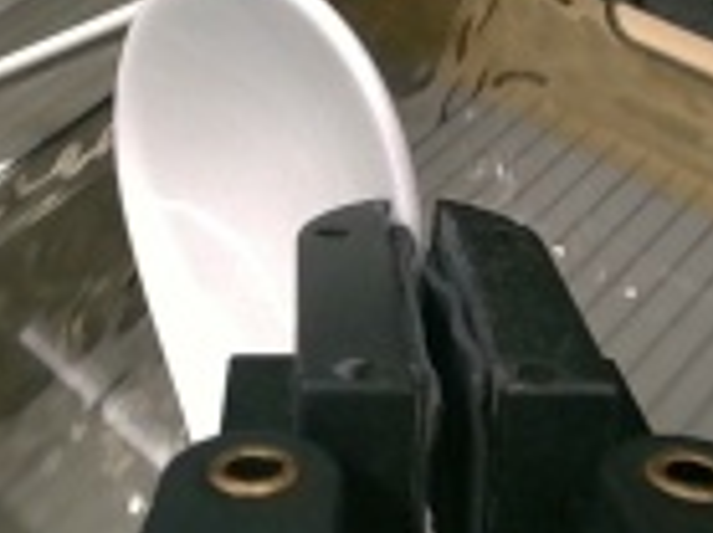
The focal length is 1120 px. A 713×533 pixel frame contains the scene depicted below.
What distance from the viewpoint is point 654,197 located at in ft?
1.085

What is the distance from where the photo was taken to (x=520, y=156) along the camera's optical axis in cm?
35.3

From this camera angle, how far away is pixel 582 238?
1.062 ft

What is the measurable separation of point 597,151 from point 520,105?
3.3 centimetres

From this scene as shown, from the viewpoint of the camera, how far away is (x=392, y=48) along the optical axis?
342 mm

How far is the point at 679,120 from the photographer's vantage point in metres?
0.337

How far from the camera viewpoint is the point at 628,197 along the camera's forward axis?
13.10 inches

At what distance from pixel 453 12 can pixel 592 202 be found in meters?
0.077

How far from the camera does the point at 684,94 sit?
334mm

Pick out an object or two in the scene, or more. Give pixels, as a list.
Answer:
- spoon (253, 192)

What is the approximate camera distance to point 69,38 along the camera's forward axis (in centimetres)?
39.2

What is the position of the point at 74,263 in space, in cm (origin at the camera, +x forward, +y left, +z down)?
(28.2, 7.2, -0.1)

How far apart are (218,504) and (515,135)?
0.304 metres

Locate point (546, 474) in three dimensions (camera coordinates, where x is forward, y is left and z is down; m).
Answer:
(0.076, -0.013, 0.014)
